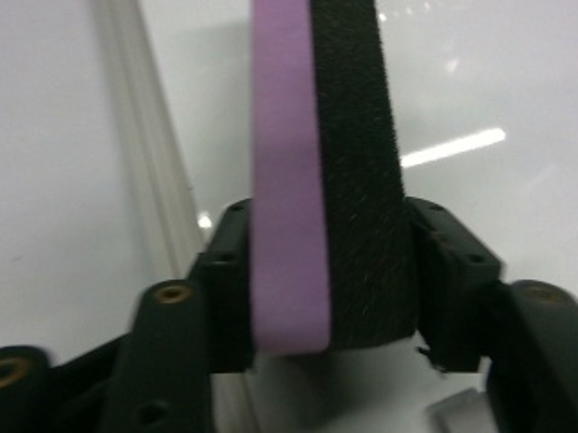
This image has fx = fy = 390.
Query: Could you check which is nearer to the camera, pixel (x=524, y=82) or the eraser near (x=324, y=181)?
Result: The eraser near (x=324, y=181).
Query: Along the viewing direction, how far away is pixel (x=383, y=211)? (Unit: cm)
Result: About 8.0 cm.
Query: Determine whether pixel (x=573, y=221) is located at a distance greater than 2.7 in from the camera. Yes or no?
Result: Yes.
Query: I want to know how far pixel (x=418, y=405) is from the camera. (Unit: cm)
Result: About 9.3 cm.
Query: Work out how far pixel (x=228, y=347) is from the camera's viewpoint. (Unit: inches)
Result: About 3.1 in.
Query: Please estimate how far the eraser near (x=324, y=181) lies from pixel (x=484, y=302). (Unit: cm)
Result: About 3.9 cm.
